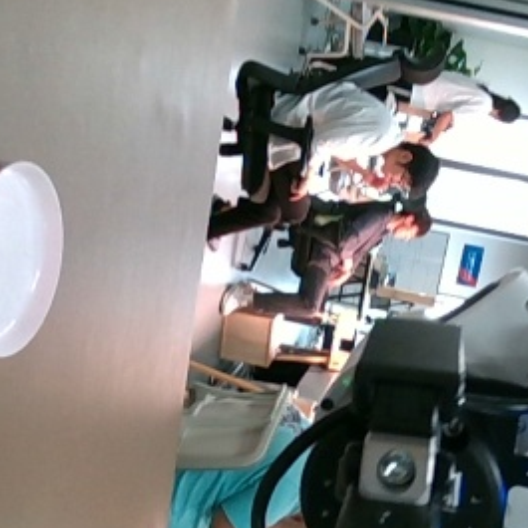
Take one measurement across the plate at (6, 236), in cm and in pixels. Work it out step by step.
Physical size: about 18.0 cm
Edge pixels: (4, 166), (4, 355)
Size in the image = 355 - 166 = 189 px
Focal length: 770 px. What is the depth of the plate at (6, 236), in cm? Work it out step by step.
Distance = focal length * physical size / size in the image = 770 * 18.0 / 189 = 73.3 cm
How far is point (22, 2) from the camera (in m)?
0.685
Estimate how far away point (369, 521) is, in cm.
16.2
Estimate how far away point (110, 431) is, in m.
1.145
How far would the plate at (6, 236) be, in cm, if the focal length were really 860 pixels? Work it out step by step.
Distance = focal length * physical size / size in the image = 860 * 18.0 / 189 = 81.9 cm
